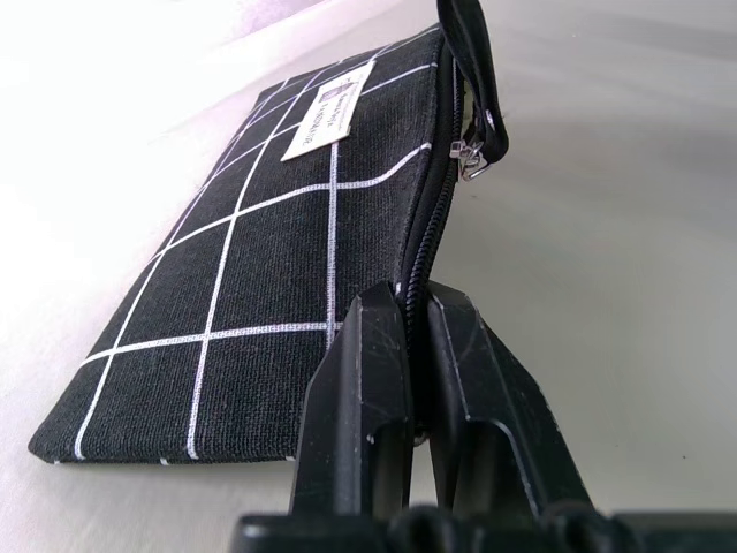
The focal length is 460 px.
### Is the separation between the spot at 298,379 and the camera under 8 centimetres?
nope

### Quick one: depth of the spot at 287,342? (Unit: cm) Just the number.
11.4

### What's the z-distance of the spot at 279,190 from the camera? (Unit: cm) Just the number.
15.5

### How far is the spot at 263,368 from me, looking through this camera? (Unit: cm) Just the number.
11.4

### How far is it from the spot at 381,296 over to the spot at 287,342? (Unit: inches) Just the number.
1.6

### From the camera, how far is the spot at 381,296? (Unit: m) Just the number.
0.082

